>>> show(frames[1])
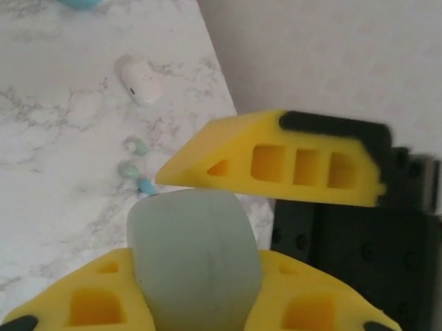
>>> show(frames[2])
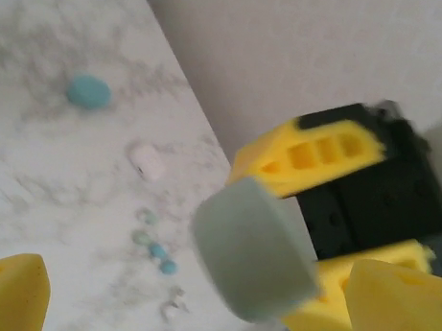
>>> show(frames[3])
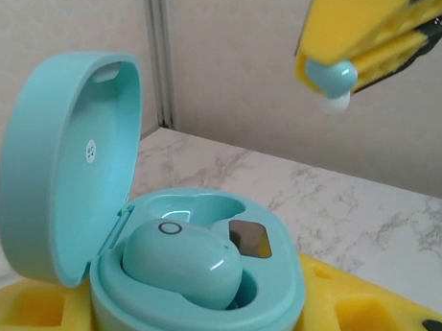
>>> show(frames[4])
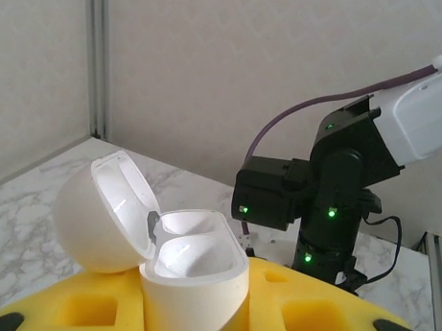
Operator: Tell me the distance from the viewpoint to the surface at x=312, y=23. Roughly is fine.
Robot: 64 cm
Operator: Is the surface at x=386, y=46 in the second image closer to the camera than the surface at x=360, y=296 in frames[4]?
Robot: No
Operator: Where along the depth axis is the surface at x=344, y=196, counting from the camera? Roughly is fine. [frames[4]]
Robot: 34 cm
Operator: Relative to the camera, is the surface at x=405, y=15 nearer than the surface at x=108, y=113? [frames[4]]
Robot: Yes
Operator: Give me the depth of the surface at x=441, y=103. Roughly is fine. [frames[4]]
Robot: 29 cm
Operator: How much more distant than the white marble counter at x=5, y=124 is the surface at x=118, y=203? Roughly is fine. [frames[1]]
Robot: 9 cm
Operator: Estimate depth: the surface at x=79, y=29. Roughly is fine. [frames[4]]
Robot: 75 cm
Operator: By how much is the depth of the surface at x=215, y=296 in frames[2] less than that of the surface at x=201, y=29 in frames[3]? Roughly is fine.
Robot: 24 cm
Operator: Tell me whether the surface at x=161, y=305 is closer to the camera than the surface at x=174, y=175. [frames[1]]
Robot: Yes
